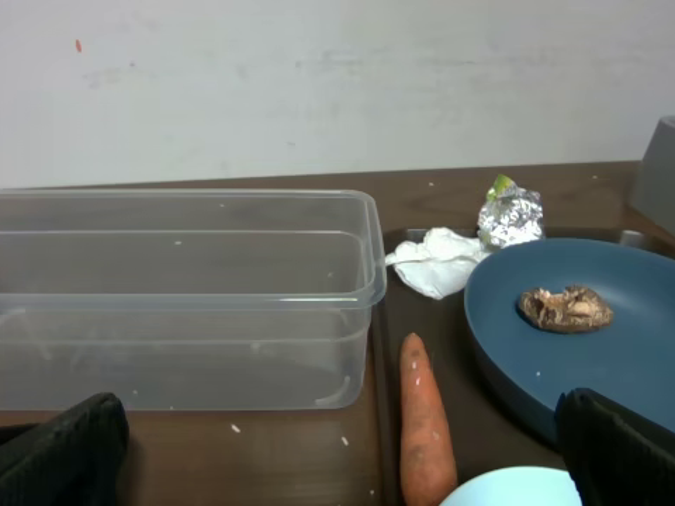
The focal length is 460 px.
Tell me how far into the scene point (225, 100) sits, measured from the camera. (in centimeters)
around 55.1 centimeters
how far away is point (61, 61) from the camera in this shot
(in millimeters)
around 510 millimeters
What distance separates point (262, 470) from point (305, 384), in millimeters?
around 52 millimeters
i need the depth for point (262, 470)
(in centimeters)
around 25.5 centimeters
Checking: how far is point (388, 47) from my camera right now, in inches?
around 21.2 inches
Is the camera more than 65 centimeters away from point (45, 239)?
nope
